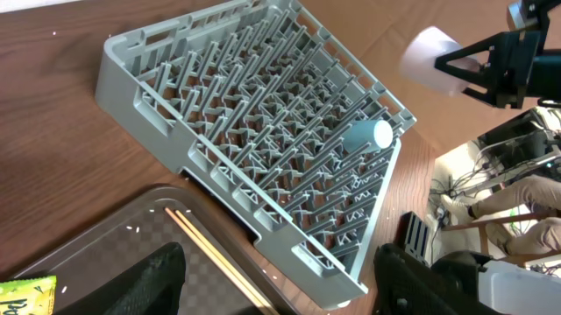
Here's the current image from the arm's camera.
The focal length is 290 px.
Give me the range from the camera to the surface at [244, 51]. (in metres) Use a full sentence.
The z-distance from the camera to the surface at [244, 51] is 0.607m.
Please report the distance between the lens and the surface at [493, 235]. (in metres) Use a full sentence.
The depth of the surface at [493, 235] is 2.054m.
Is the surface at [78, 86] at a shallower depth than the surface at [324, 108]?
yes
The surface at [209, 275] closer than the surface at [39, 263]?
no
Give me the range from the camera to the surface at [296, 216]. (in metres) Use a full sentence.
The picture puts the surface at [296, 216] at a depth of 0.477m.
How far is the surface at [324, 108] away from the surface at [78, 86] (metres)? Tell me briefly.
Straight-line distance, the surface at [324, 108] to the surface at [78, 86]: 0.458m.
